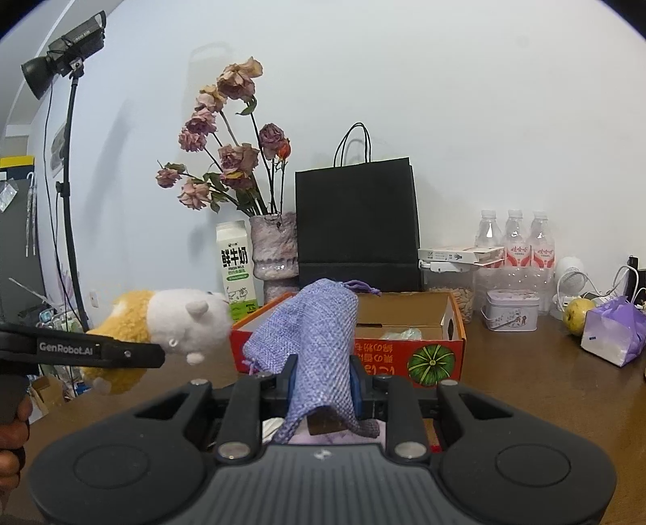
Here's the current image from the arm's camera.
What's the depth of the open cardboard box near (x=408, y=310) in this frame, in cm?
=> 56.4 centimeters
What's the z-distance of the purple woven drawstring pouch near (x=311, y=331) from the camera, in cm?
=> 12.9 centimeters
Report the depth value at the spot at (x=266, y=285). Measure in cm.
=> 70.2 centimeters
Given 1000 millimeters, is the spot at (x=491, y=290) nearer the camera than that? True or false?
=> true
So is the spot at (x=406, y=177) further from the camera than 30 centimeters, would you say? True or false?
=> true
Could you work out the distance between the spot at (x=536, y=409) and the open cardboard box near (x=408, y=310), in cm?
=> 32.6 centimeters
